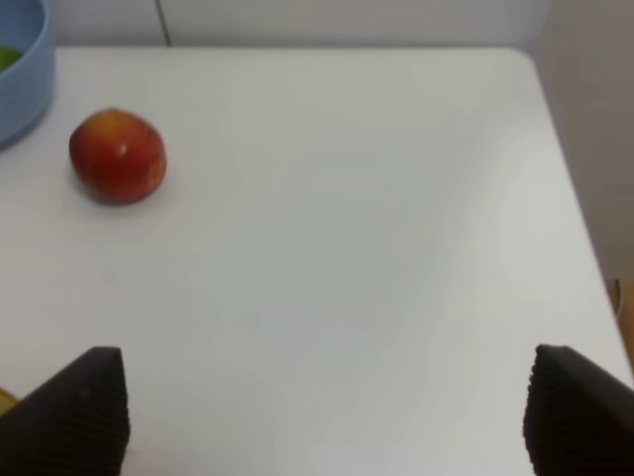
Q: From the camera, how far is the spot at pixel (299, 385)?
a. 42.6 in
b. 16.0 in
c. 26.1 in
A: b
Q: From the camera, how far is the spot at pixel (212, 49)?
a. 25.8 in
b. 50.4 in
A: a
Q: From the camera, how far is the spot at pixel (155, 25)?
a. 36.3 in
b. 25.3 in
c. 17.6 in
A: b
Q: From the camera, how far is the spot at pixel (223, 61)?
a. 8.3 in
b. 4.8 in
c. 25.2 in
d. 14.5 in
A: c
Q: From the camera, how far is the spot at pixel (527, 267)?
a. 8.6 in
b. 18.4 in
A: b
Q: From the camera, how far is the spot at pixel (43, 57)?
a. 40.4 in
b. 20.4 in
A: b
